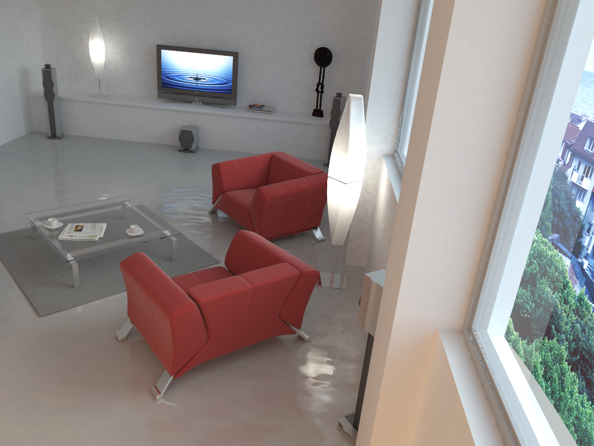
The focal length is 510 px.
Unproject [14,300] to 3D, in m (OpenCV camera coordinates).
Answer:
(-2.33, 0.64, 4.25)

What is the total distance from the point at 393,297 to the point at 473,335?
1.24 feet

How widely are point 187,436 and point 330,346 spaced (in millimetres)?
1361

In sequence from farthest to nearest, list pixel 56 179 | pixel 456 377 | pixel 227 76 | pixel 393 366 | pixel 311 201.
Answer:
pixel 227 76, pixel 56 179, pixel 311 201, pixel 393 366, pixel 456 377

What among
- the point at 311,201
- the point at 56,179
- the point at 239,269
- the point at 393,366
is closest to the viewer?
the point at 393,366

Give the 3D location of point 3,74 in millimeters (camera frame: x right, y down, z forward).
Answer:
(-4483, -2270, 7849)

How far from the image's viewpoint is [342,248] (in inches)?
224

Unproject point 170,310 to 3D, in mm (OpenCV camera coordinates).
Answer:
(-764, 526, 3100)

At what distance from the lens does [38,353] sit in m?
3.69

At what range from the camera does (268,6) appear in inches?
330

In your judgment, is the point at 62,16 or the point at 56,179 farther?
the point at 62,16

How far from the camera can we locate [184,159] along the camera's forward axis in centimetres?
809

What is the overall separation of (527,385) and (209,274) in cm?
287

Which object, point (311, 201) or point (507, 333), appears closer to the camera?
point (507, 333)

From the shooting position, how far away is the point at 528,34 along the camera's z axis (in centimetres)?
178

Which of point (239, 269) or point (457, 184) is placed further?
point (239, 269)

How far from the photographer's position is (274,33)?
28.0ft

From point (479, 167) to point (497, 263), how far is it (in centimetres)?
38

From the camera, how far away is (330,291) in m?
4.82

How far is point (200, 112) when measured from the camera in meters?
8.48

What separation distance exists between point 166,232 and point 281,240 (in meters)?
1.31

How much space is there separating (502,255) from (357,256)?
10.9 ft

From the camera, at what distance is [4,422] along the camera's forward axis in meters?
3.10
